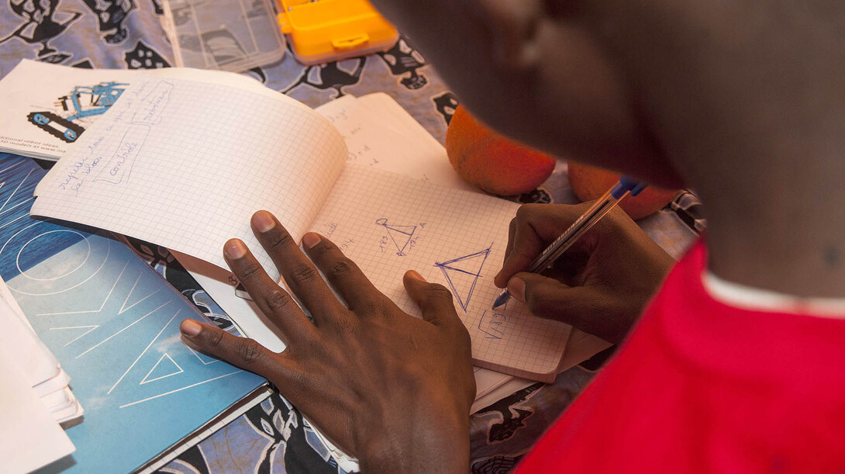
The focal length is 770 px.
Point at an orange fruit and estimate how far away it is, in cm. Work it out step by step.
Position in the image: (494, 157)
Endpoints: (446, 133), (542, 181)
Size in pixels = sqrt((542 - 446)^2 + (181 - 133)^2) = 107 px
Physical size: about 6.6 cm
Distance from the camera = focal length * physical size / size in pixels = 770 * 6.6 / 107 = 47.5 cm
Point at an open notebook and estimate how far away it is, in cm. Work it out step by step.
Position in the image: (302, 192)
Endpoints: (91, 129), (569, 328)
Size in pixels = sqrt((569 - 91)^2 + (328 - 129)^2) = 518 px
Physical size: about 31.1 cm
Distance from the camera = focal length * physical size / size in pixels = 770 * 31.1 / 518 = 46.2 cm
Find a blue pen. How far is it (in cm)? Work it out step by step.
Position in the image: (581, 228)
Endpoints: (493, 306), (636, 181)
Size in pixels = sqrt((636 - 493)^2 + (306 - 181)^2) = 190 px
Physical size: about 10.1 cm
Distance from the camera = focal length * physical size / size in pixels = 770 * 10.1 / 190 = 40.9 cm
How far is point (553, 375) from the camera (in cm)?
41.6
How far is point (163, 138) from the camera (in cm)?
46.7
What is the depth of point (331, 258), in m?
0.442
